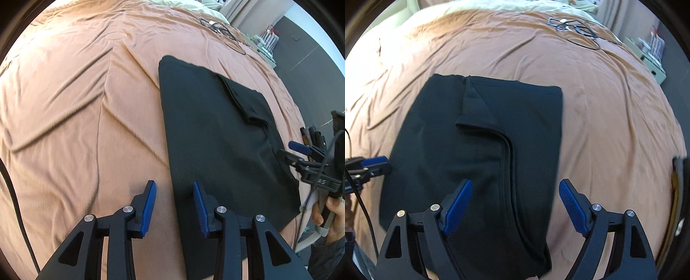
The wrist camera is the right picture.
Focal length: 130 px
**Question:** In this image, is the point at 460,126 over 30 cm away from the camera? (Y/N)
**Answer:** N

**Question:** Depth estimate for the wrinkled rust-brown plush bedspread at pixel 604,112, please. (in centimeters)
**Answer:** 19.3 cm

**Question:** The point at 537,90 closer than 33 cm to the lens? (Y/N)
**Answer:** Y

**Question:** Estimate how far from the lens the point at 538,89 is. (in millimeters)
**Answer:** 201 mm

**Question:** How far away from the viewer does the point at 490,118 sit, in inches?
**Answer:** 6.8 in

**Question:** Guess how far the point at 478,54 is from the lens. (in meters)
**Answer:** 0.272 m

